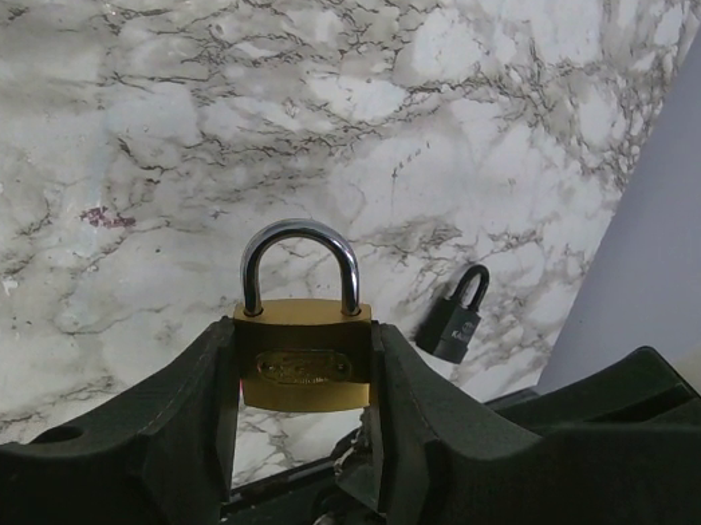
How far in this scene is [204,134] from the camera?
0.842ft

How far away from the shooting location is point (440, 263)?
1.443 ft

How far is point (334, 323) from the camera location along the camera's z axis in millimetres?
137

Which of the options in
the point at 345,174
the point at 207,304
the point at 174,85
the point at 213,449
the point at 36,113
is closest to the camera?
the point at 213,449

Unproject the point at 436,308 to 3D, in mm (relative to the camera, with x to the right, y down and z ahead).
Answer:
(75, 41, 464)

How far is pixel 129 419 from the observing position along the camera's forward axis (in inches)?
3.06

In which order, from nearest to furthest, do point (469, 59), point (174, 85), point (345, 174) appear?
point (174, 85) → point (345, 174) → point (469, 59)

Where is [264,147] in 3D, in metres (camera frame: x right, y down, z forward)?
(-0.047, -0.062, 0.283)

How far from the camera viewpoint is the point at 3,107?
19.7 cm

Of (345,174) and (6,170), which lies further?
(345,174)

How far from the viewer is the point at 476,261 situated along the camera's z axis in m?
0.476

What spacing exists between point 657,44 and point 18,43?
1.842 ft

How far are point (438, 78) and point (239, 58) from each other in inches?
5.85

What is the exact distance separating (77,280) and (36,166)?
58 millimetres

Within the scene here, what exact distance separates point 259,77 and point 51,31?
9.6 centimetres

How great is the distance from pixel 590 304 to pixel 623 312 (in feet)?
0.131

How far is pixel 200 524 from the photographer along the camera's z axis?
9.1 centimetres

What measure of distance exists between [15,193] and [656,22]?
0.560 meters

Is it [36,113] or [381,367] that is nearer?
[381,367]

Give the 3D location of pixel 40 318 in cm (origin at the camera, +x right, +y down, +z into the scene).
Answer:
(-14.6, 2.6, 24.0)

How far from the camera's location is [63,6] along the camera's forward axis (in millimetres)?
197

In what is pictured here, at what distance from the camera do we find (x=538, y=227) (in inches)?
20.67

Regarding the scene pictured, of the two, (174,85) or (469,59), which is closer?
(174,85)
